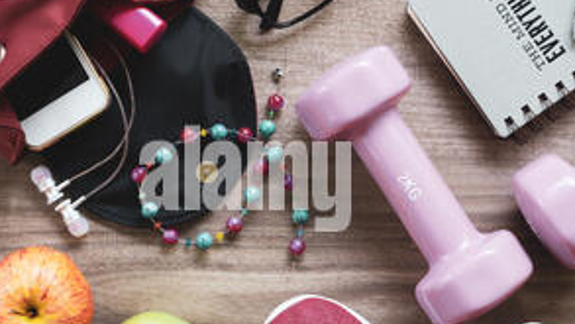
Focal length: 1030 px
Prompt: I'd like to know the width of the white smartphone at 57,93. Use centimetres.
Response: 5.5 cm

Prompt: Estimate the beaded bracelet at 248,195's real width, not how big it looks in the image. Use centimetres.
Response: 10.2 cm

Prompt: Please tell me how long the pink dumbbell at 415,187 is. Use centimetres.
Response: 18.2 cm

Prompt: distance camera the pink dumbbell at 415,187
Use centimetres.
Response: 65.9 cm

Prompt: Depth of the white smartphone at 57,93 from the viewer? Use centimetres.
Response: 68.0 cm

